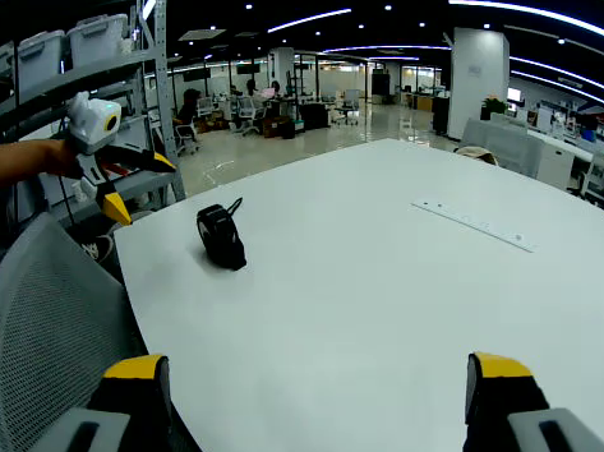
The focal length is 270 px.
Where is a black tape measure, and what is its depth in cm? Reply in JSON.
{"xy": [215, 221], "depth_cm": 38.4}
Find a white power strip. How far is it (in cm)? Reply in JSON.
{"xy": [517, 240], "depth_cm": 45.3}
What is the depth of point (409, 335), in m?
0.294
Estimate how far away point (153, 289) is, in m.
0.363
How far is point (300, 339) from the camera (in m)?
0.297
